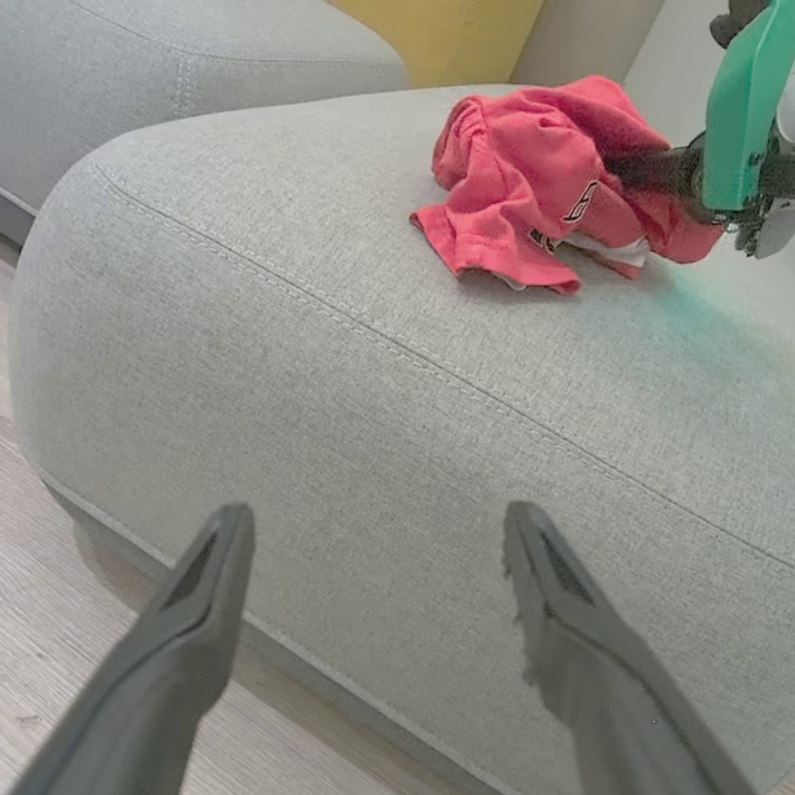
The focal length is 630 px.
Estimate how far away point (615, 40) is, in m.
1.134
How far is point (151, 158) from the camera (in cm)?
36.6
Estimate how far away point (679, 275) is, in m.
0.450
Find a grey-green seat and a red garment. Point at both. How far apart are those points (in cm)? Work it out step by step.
Grey-green seat: pixel (413, 387), depth: about 31.3 cm
Red garment: pixel (534, 182), depth: about 34.2 cm
Gap across the image: about 13.2 cm
Depth gap = 34.2 - 31.3 = 2.9 cm
Total distance = sqrt(gap across the image^2 + depth gap^2) = sqrt(13.2^2 + 2.9^2) = 13.5 cm
